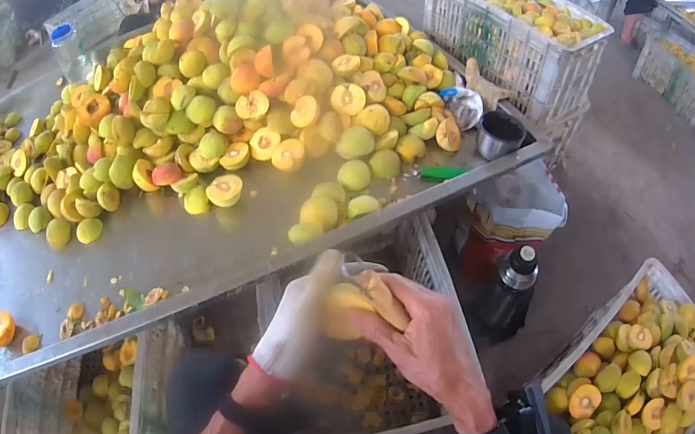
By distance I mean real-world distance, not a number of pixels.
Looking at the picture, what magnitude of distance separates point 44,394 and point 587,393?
1180mm

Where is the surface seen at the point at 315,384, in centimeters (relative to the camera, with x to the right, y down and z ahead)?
(-6.8, 37.9, 83.2)

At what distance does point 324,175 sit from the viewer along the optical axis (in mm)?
709

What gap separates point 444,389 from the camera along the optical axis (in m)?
0.320

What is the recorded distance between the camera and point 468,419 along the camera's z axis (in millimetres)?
306

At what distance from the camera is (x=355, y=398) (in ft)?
2.711

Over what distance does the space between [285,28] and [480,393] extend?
75.6cm

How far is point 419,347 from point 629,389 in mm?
566

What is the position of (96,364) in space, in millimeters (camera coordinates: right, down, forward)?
(-650, 389, 828)

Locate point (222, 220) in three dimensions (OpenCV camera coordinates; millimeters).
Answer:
(-222, 5, 681)

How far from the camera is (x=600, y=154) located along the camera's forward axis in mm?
1573

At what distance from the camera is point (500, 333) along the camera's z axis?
919mm

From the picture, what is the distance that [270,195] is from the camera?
693 millimetres

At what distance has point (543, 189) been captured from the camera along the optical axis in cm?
90.3

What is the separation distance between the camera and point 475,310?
904mm
